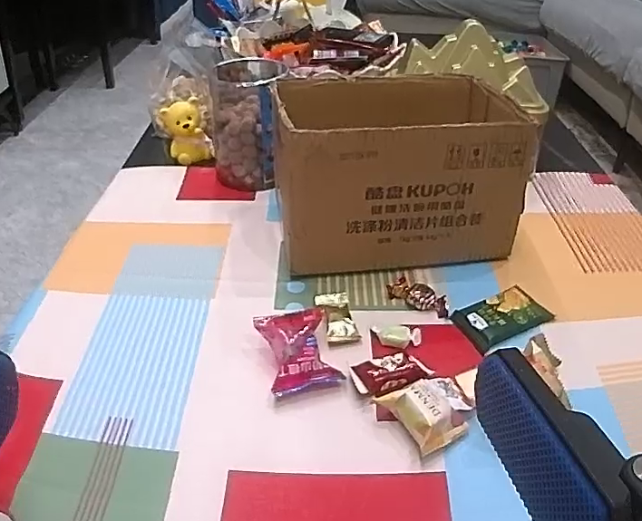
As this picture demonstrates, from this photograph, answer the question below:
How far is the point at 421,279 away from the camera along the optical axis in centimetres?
54.1

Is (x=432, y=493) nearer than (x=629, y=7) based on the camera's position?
Yes

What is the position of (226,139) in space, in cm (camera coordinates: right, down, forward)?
(-11.1, -14.3, 64.0)

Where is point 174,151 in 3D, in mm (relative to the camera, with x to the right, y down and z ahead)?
(-196, -145, 721)

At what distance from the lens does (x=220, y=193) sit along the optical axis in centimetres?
66.7

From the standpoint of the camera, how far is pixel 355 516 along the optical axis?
0.343 metres

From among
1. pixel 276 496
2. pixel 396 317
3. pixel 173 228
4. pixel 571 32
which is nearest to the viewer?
pixel 276 496

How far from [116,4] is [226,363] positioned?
7.266 ft

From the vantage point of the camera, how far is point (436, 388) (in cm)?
41.5

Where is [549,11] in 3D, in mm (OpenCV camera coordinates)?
(893, -898, 1826)

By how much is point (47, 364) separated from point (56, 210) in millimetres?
1078

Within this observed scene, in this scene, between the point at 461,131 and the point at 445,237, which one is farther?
the point at 445,237

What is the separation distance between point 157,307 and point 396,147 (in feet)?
0.848

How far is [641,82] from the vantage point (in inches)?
50.51

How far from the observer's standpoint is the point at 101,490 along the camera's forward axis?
345 mm

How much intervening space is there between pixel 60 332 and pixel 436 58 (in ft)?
1.721

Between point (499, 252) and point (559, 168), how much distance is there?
262 mm

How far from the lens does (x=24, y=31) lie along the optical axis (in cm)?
191.6

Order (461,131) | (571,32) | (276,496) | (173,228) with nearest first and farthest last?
(276,496) < (461,131) < (173,228) < (571,32)

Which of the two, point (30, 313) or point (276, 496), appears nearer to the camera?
point (276, 496)

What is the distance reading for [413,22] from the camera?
2.034 metres

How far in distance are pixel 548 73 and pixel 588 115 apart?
244mm

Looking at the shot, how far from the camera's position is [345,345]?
0.470 meters
